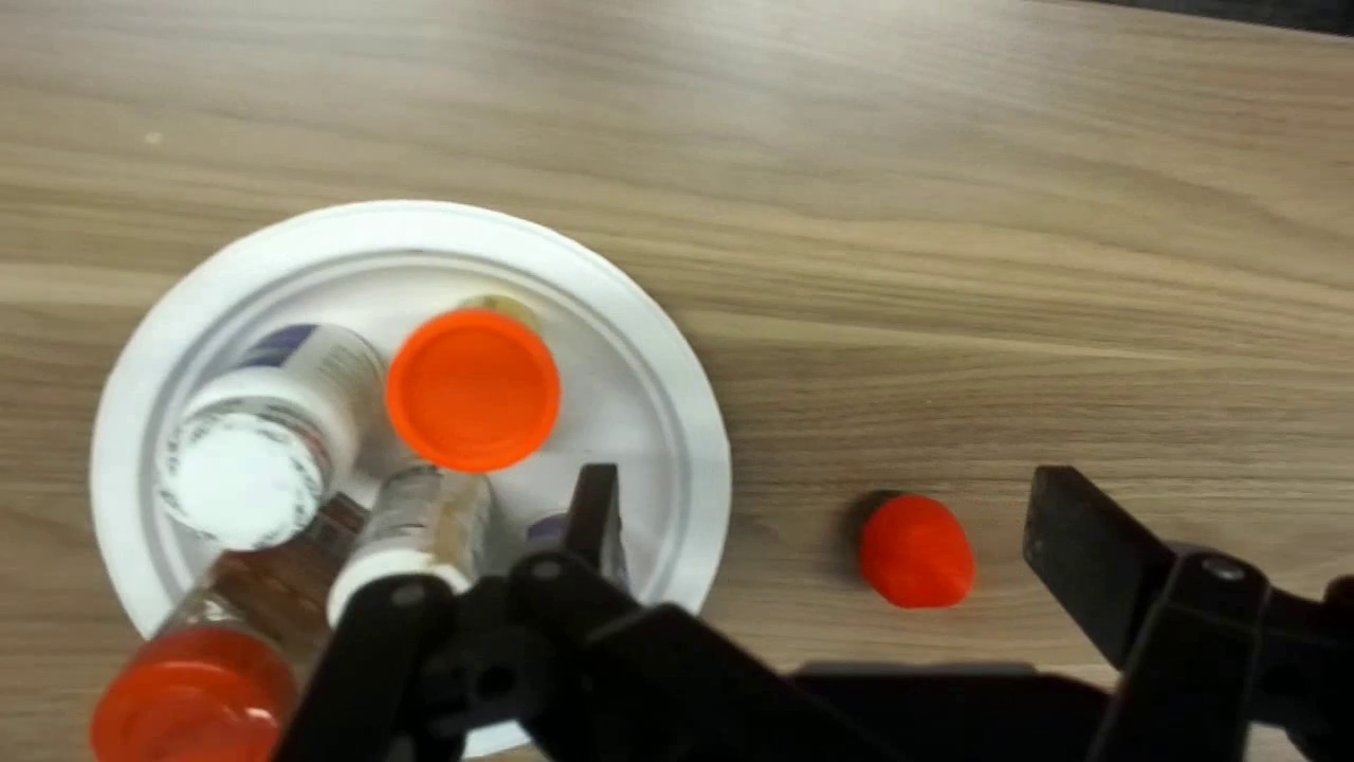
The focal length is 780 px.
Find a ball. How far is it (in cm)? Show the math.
Position in the image: (915, 552)
Edge pixels: (858, 551), (972, 551)
Size in pixels = 972 - 858 = 114 px
Actual size ≈ 4.3 cm
Depth = focal length · actual size / size in pixels = 780 · 4.3 / 114 = 29.4 cm
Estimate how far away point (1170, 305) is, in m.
0.32
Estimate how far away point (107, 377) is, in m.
0.27
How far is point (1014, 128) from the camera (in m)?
0.29
